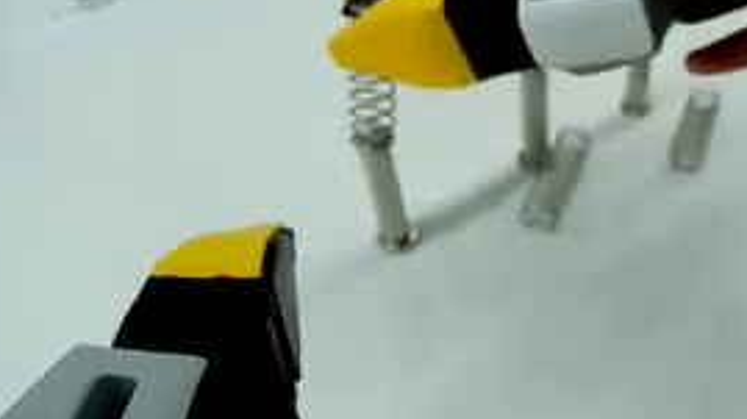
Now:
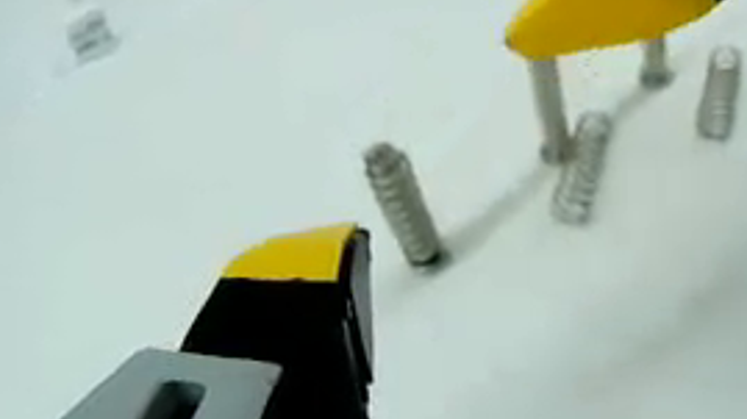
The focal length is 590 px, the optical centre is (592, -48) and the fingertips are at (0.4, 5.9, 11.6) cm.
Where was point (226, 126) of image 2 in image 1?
[215, 94]
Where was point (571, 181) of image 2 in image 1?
[544, 189]
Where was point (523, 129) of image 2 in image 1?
[506, 132]
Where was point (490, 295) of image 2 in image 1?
[456, 285]
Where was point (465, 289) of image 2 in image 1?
[431, 276]
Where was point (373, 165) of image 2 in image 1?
[365, 139]
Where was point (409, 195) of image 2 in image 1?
[387, 177]
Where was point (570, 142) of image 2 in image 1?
[548, 153]
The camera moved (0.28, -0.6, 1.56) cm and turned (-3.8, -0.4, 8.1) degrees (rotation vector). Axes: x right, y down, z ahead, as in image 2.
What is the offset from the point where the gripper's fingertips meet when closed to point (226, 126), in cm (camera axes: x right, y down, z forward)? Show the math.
In image 1: (215, 94)
Lens distortion: too large to triangulate
Depth by eye: about 26.7 cm
Right of the camera: about -20.0 cm
Down from the camera: about 9.5 cm
Offset = (right, down, depth) - fingertips = (-20.0, 9.5, 26.7) - (0.4, 5.9, 11.6) = (-20.4, 3.6, 15.1) cm
Between the fingers? no
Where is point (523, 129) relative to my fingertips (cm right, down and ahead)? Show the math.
In image 1: (506, 132)
Lens distortion: too large to triangulate
Depth by eye: about 26.0 cm
Right of the camera: about -3.2 cm
Down from the camera: about 8.1 cm
Offset = (right, down, depth) - fingertips = (-3.2, 8.1, 26.0) - (0.4, 5.9, 11.6) = (-3.6, 2.2, 14.4) cm
Between the fingers? no
